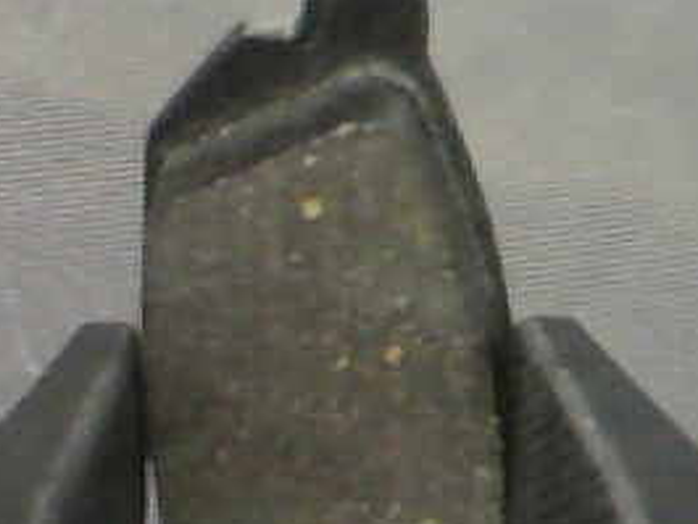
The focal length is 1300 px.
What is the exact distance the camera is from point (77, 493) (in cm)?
9.9

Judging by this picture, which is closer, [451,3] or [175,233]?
[175,233]

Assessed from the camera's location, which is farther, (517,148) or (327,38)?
(517,148)

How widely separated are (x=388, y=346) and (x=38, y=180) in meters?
0.269

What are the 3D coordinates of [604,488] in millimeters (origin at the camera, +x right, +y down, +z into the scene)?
(18, 16, 95)

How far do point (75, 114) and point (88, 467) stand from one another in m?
0.290

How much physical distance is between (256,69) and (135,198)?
26.3 cm

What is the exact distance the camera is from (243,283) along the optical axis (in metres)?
0.117

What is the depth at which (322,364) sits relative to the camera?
0.119 metres

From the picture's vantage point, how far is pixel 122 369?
119mm

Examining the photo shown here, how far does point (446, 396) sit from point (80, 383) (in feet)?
0.107

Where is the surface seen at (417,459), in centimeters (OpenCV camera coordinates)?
(0.6, 1.8, 12.2)

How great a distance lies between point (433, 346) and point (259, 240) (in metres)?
0.018

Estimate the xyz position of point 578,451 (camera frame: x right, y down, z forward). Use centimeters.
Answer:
(1.7, 1.4, 10.3)

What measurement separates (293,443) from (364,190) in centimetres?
2.5

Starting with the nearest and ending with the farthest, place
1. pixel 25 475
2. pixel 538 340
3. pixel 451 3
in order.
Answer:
pixel 25 475
pixel 538 340
pixel 451 3

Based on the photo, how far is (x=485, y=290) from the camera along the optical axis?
0.387 feet

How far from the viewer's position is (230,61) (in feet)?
0.382

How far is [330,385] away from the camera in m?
0.120

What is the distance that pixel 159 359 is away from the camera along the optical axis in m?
0.120

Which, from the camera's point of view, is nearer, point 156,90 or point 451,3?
point 156,90

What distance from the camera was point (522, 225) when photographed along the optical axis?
39.3 cm

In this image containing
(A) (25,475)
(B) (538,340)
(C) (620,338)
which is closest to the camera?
(A) (25,475)
